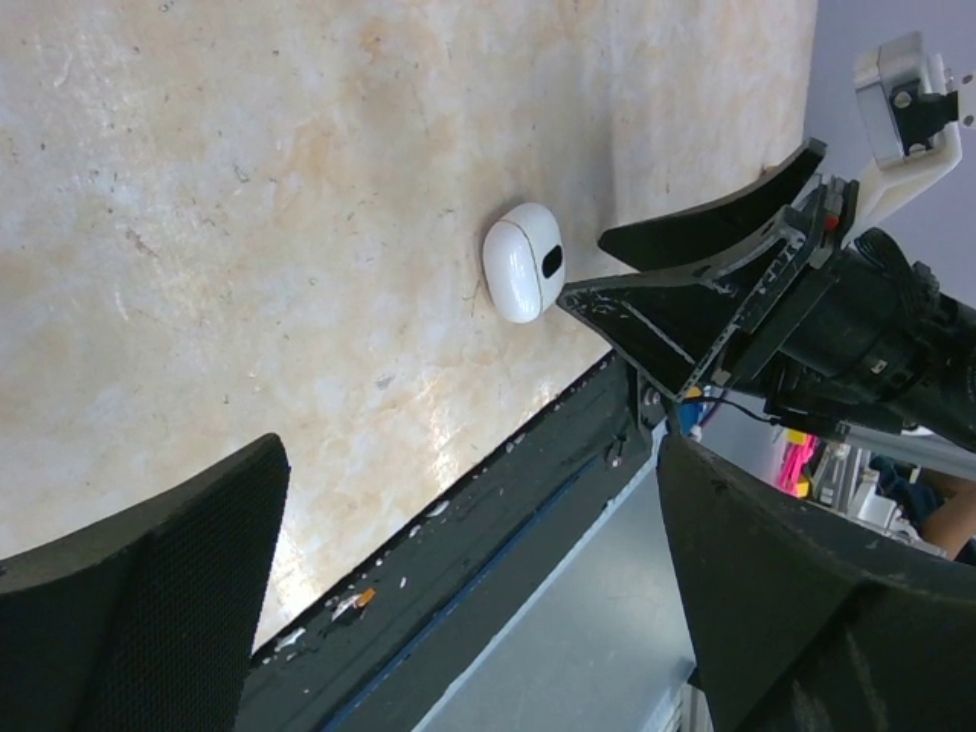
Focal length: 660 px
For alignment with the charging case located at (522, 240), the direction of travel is right.
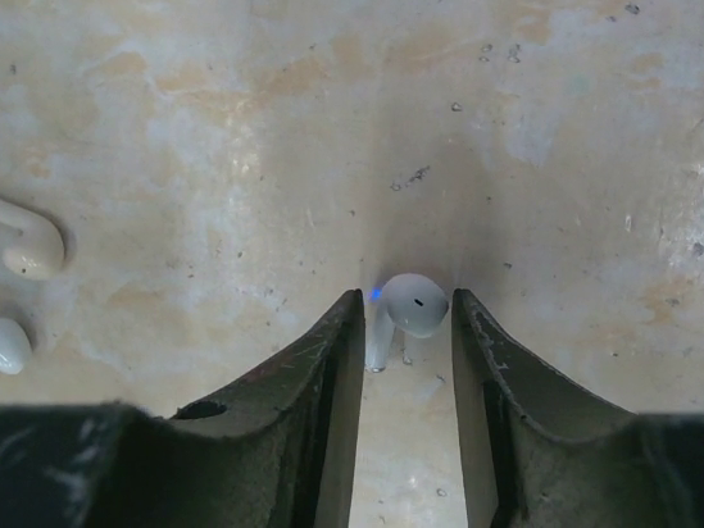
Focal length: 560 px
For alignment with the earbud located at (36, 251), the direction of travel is left.
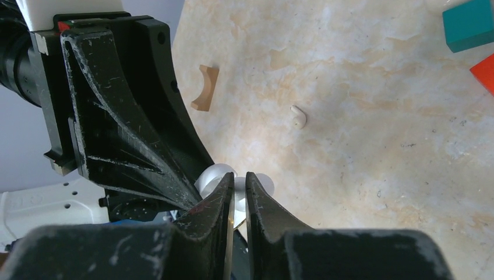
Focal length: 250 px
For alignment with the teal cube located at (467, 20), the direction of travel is right.
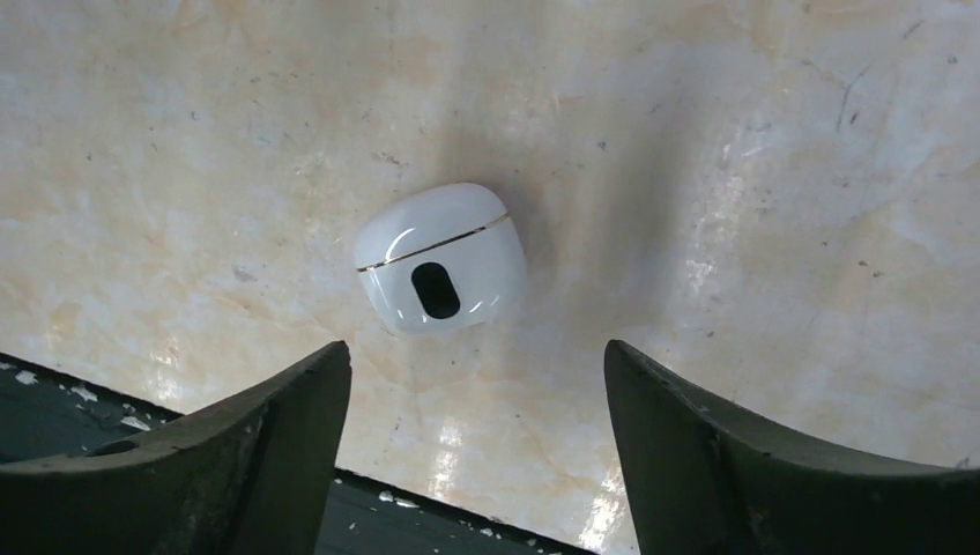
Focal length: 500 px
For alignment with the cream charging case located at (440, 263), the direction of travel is left.
